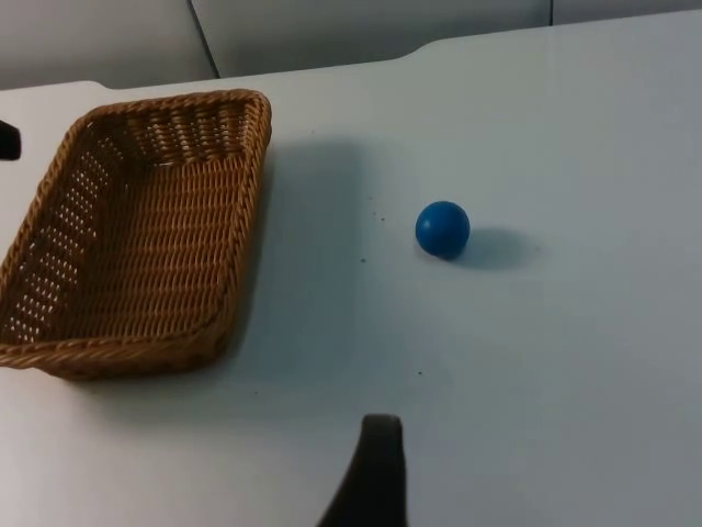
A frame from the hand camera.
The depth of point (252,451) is 45.1 cm.
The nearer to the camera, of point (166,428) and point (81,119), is point (166,428).
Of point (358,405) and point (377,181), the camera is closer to point (358,405).
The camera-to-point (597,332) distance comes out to 46.5 cm.
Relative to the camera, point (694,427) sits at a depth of 40.7 cm.
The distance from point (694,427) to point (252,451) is 27.8 cm.
